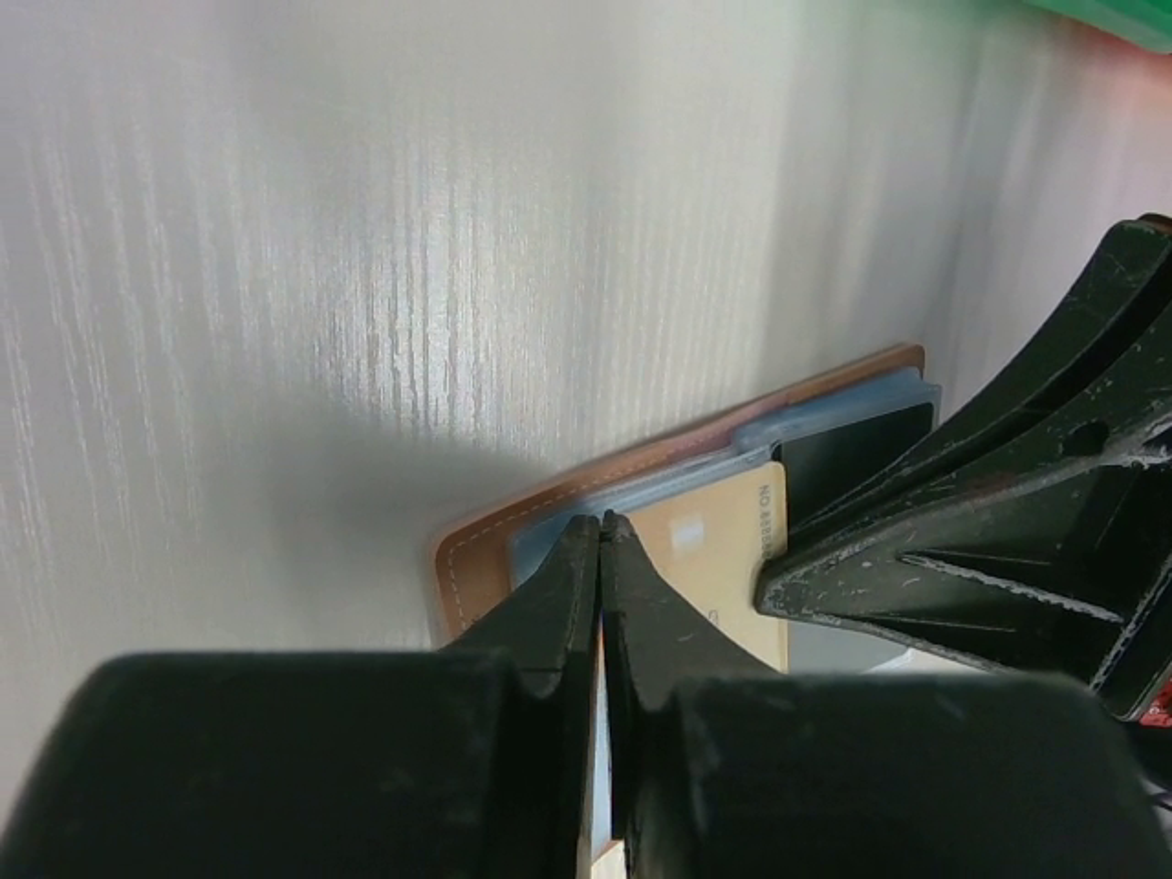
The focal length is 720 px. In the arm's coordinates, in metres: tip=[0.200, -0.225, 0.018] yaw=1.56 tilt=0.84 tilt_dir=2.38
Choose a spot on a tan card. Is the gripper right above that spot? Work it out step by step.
Tan card: at (709, 535)
Spot straight below the gripper: (576, 519)
Gap right in the image ≈ 0.030 m
Gap up in the image ≈ -0.008 m
Image right, in the arm's axes = (cos(yaw), sin(yaw)) = (cos(1.56), sin(1.56)) = (0.011, 1.000)
Image up, in the arm's axes = (-sin(yaw), cos(yaw)) = (-1.000, 0.011)
Move = gap right · image right + gap up · image up = 0.030 · (0.011, 1.000) + (-0.008) · (-1.000, 0.011) = (0.008, 0.030) m
Target = tip + move = (0.200, -0.225) + (0.008, 0.030) = (0.208, -0.195) m
Distance to move = √(0.008² + 0.030²) = 0.031 m
Lined up (within 0.02 m)? 0.031 ≥ 0.02, so no
